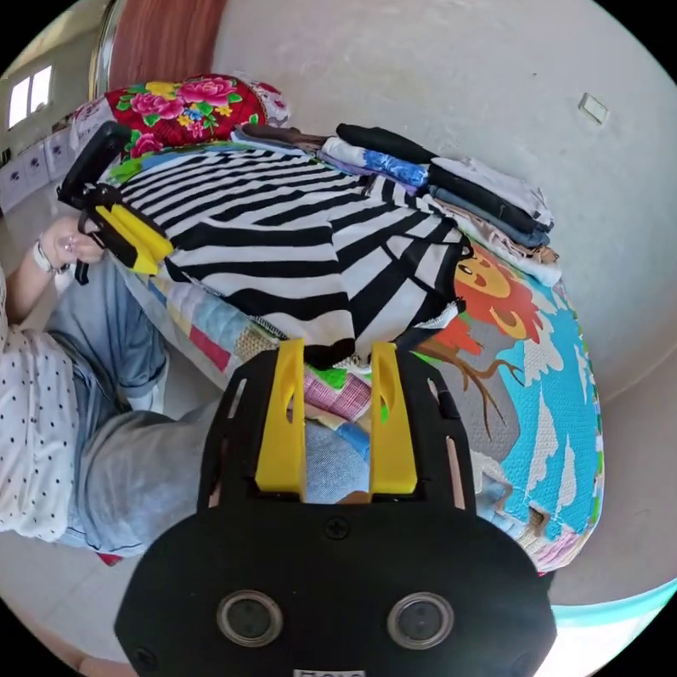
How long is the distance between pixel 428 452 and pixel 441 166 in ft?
3.132

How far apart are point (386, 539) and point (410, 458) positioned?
2.7 centimetres

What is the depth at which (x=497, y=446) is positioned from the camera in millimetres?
256

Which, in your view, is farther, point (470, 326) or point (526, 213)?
point (526, 213)

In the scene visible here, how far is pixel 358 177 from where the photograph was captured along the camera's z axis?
2.657 ft

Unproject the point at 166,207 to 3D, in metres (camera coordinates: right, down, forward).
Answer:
(-0.393, -0.304, 0.421)

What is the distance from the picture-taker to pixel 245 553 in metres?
0.037

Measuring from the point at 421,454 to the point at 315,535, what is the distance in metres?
0.039

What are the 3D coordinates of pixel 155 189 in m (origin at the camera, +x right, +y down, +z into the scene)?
(-0.507, -0.417, 0.473)

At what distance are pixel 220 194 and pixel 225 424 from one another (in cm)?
62.6

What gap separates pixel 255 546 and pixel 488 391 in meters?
0.364

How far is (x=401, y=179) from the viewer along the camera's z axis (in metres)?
0.754

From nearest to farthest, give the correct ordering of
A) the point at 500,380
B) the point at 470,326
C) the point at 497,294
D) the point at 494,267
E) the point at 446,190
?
the point at 500,380 < the point at 470,326 < the point at 497,294 < the point at 494,267 < the point at 446,190

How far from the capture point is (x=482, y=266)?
0.570m

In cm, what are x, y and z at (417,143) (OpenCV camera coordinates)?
(41.5, -102.9, 98.0)

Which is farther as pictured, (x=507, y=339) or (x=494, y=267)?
(x=494, y=267)

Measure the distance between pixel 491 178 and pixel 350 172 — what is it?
1.888 feet

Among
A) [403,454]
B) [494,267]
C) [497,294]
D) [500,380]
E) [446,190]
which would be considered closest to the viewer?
[403,454]

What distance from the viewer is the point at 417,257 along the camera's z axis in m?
0.471

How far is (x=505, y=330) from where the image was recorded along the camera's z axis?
1.364ft

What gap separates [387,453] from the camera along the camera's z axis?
0.217 feet

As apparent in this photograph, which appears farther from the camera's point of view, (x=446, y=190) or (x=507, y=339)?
(x=446, y=190)

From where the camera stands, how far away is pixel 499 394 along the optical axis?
30.9cm
